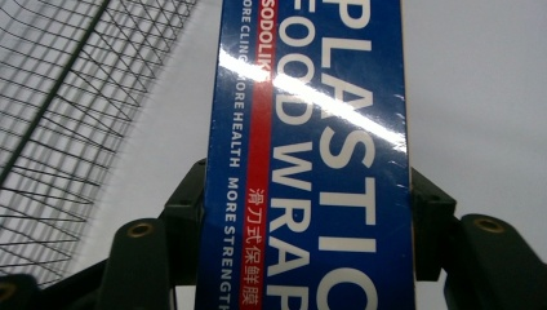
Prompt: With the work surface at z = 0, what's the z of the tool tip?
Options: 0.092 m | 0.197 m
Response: 0.092 m

